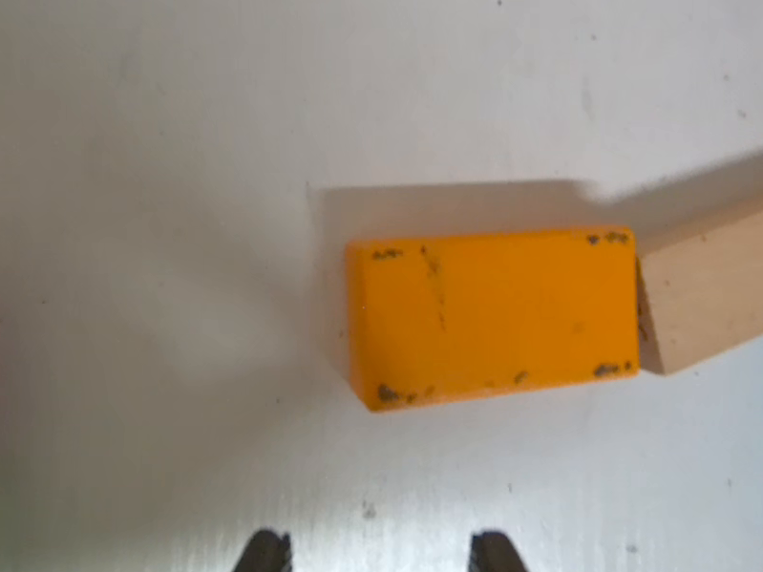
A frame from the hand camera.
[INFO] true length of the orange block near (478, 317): 5.8 cm
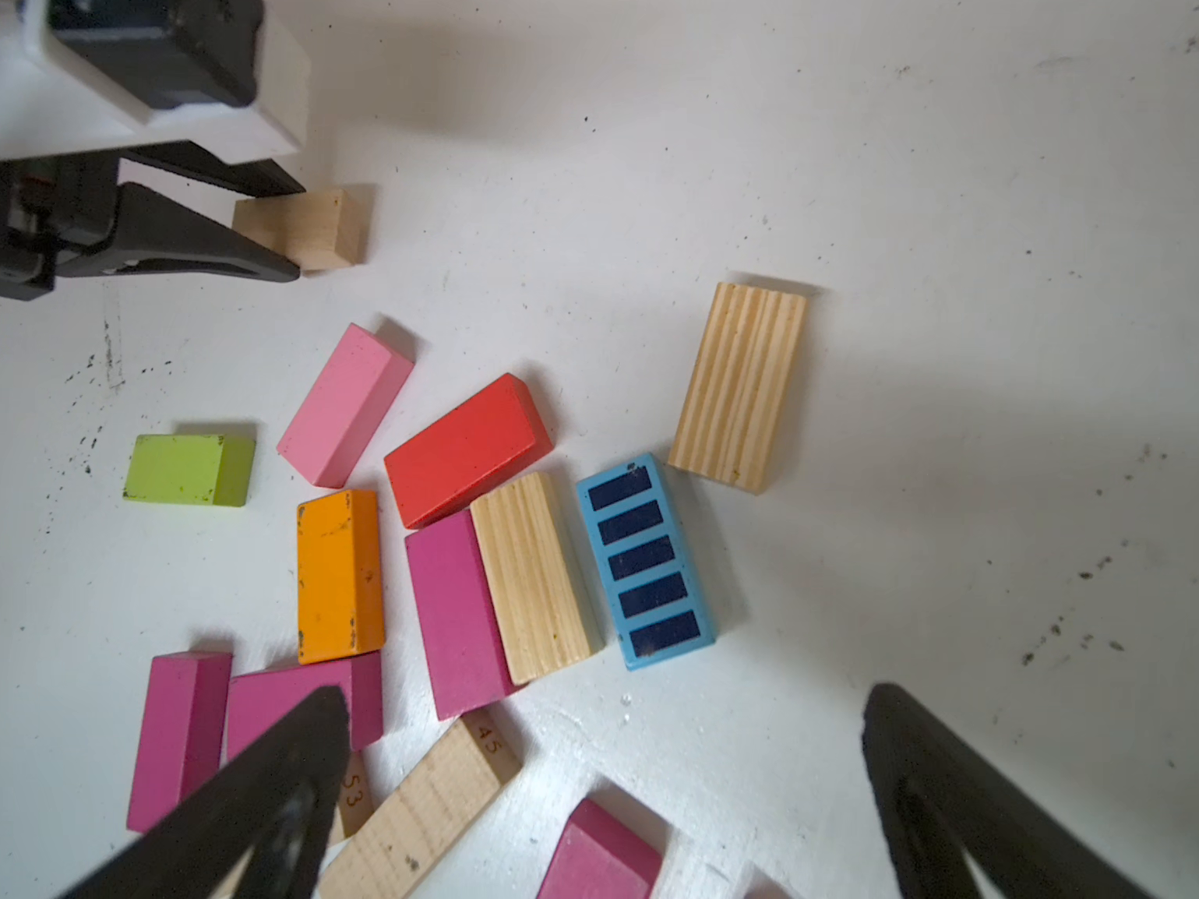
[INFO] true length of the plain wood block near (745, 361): 6.1 cm
